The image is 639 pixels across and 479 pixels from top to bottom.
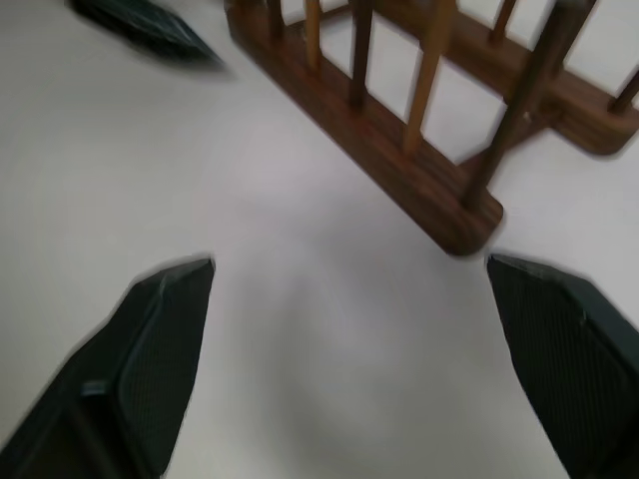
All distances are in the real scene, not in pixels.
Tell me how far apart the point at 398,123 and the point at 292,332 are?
0.370 feet

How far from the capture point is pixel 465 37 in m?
0.232

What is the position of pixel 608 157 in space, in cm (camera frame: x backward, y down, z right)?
(-19.8, -4.2, 15.0)

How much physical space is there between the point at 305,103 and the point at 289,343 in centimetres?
13.5

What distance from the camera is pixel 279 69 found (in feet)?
0.744

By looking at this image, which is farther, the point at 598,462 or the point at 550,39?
the point at 550,39

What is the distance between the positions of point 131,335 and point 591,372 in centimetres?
7.5

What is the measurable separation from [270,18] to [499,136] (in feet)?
0.531

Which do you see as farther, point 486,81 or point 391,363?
point 486,81

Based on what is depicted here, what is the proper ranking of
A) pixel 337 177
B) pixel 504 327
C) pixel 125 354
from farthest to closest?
pixel 337 177
pixel 504 327
pixel 125 354

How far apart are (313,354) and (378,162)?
0.303 ft

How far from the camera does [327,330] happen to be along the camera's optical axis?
14.7 centimetres

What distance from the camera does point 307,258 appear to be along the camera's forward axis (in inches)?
6.51

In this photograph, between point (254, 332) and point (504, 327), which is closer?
point (504, 327)

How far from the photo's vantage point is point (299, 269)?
162 mm

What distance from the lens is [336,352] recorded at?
0.143m

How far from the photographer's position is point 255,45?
23.5 cm

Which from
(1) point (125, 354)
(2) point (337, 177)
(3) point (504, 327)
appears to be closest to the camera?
(1) point (125, 354)

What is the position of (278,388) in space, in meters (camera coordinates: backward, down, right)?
(-0.135, 0.051, -0.012)

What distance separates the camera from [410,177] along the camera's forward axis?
0.559 ft

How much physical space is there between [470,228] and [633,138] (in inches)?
4.90

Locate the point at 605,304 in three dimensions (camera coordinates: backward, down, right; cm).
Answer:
(-6.7, 1.1, 5.0)

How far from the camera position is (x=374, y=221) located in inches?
6.99
